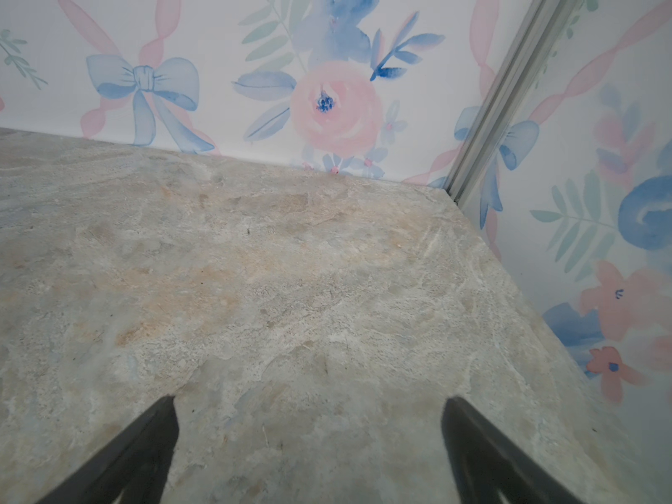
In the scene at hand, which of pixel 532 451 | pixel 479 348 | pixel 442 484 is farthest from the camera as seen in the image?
pixel 479 348

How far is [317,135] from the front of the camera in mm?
453

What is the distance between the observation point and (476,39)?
41.1 centimetres

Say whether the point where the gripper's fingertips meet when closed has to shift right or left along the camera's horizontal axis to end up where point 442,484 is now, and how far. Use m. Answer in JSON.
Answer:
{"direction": "right", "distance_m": 0.073}

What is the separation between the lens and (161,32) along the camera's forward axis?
348 mm

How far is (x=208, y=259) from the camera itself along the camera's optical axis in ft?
0.87

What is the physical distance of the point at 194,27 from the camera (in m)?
0.35

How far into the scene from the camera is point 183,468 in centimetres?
15.2

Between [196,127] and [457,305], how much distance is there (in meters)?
0.43

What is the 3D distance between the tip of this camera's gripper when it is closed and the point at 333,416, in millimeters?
113

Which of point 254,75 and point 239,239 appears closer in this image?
point 239,239

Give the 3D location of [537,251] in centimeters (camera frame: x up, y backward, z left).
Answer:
(0.1, -39.1, -26.2)

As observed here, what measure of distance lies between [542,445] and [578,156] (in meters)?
0.30

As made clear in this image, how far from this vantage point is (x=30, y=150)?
0.32 metres

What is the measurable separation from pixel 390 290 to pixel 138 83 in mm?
426

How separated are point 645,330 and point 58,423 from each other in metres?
0.46

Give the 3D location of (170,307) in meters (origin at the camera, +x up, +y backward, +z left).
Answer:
(-0.042, -0.220, 0.135)

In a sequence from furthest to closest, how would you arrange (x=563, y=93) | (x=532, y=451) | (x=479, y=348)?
(x=563, y=93) → (x=479, y=348) → (x=532, y=451)

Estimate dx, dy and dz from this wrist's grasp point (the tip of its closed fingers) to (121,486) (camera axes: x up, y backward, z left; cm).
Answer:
(-0.2, 3.1, 4.5)

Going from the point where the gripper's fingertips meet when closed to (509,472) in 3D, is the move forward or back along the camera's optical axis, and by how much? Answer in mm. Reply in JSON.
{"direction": "back", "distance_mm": 27}

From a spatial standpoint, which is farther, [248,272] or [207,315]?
[248,272]

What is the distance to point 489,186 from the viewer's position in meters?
0.48

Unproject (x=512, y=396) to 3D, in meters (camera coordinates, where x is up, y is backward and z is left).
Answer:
(-0.109, -0.238, -0.141)

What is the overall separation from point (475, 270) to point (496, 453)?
0.31 m

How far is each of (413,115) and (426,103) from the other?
0.02m

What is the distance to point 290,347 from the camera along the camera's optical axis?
222 millimetres

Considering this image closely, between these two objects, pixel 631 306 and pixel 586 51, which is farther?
pixel 586 51
